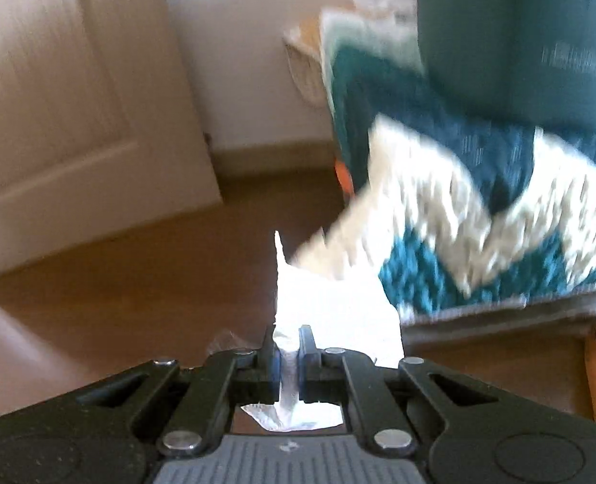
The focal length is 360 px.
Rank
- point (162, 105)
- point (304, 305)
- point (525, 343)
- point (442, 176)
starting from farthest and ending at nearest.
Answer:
1. point (162, 105)
2. point (525, 343)
3. point (442, 176)
4. point (304, 305)

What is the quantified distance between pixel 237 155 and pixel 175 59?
31.3 centimetres

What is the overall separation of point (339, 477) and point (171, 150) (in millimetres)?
687

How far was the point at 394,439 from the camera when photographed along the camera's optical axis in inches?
2.21

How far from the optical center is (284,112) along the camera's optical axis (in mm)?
730

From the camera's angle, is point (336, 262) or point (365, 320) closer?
point (365, 320)

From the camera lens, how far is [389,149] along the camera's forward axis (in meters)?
0.24

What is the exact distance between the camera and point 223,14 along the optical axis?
553mm

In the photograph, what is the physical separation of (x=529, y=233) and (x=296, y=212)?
0.55 m

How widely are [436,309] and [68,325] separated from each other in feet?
2.26

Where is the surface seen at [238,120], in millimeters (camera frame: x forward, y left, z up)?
(737, 128, 261)

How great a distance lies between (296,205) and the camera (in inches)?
30.49

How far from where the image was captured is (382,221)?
0.771 feet

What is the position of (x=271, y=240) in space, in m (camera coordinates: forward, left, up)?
(0.716, 0.053, 0.004)

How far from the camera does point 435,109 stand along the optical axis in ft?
0.89

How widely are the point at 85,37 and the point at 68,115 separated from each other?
15.0cm

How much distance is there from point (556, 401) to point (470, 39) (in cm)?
53.8

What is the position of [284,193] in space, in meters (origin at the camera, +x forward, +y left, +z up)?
(0.804, 0.030, 0.108)

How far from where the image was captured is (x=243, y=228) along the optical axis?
74.7 cm

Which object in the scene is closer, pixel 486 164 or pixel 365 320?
pixel 365 320

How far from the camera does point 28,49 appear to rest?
400 mm

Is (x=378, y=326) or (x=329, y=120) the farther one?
(x=329, y=120)

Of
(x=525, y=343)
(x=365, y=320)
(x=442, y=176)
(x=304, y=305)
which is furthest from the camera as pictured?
(x=525, y=343)
